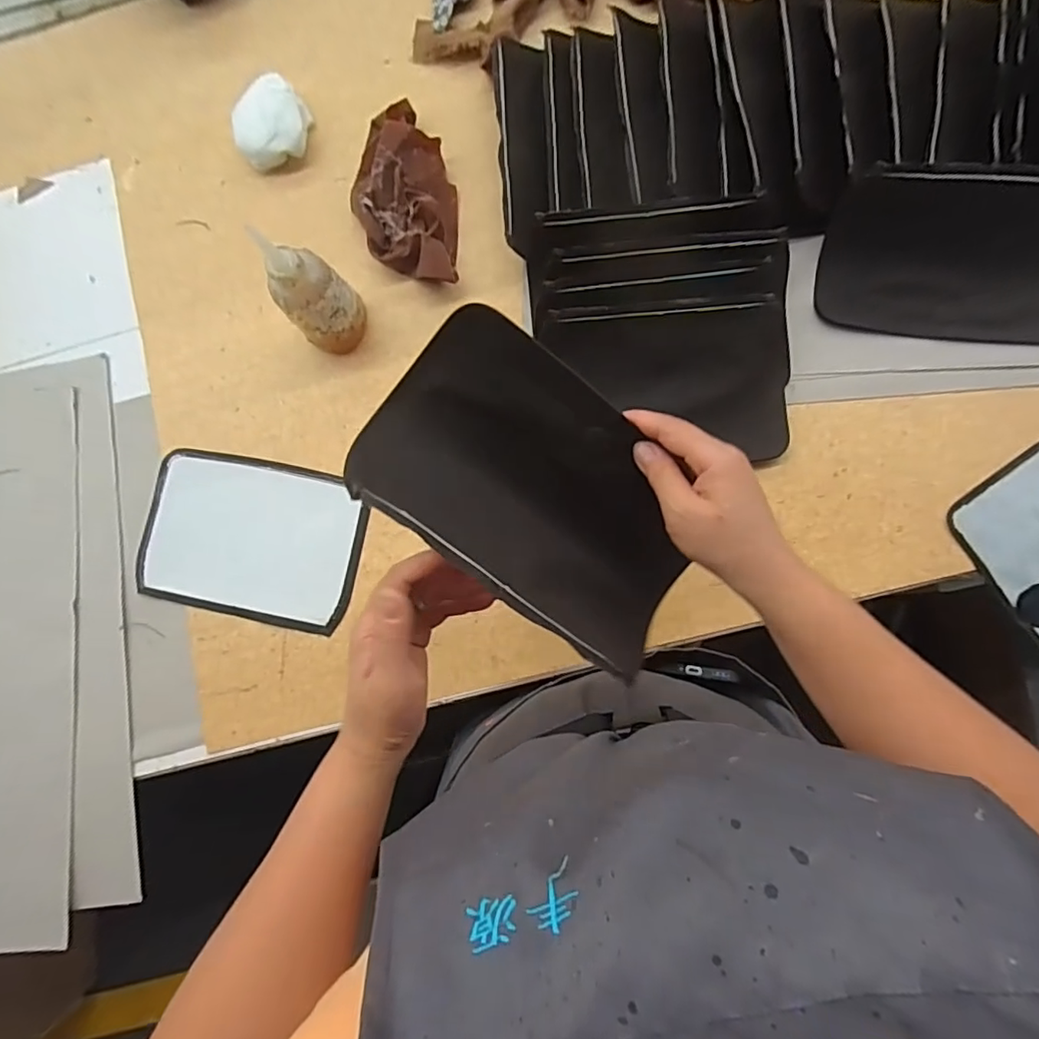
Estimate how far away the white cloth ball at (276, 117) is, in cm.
57.5
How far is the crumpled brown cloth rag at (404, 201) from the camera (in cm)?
55.4
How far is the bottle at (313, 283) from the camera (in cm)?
51.1
